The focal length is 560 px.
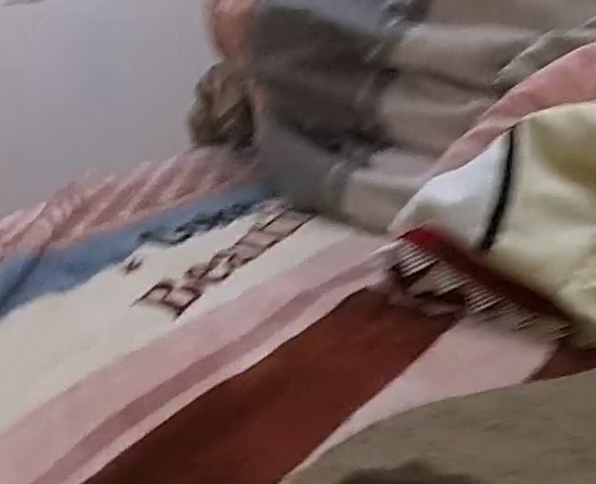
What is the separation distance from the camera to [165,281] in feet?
1.35

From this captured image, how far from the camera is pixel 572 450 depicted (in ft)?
0.54

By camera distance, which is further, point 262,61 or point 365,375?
point 262,61

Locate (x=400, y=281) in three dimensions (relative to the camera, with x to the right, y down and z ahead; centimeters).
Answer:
(6.3, 2.5, 33.9)

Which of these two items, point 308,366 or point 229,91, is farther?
point 229,91

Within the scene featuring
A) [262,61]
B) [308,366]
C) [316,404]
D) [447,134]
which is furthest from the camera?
[262,61]

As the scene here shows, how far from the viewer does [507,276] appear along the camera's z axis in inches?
11.67

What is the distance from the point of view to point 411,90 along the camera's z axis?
1.531 feet

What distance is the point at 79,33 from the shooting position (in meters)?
1.81

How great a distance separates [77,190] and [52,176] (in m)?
1.32

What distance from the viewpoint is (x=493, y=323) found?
12.37 inches

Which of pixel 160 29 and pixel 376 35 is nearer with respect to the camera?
pixel 376 35

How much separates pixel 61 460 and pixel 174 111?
214.6 cm

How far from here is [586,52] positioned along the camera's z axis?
36.6 cm

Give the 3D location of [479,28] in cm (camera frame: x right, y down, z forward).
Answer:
(13.8, -18.9, 43.5)

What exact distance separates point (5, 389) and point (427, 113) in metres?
0.37

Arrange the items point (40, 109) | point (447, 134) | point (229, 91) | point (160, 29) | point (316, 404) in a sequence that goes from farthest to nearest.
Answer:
point (160, 29)
point (40, 109)
point (229, 91)
point (447, 134)
point (316, 404)

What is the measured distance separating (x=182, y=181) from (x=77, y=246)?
227 mm

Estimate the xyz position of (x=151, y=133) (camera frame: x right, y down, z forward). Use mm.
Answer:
(-595, -452, 2154)

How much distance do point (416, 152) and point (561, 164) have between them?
178mm

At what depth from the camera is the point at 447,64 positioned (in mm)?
444

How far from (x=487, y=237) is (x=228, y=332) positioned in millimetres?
160

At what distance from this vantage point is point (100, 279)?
42.3cm
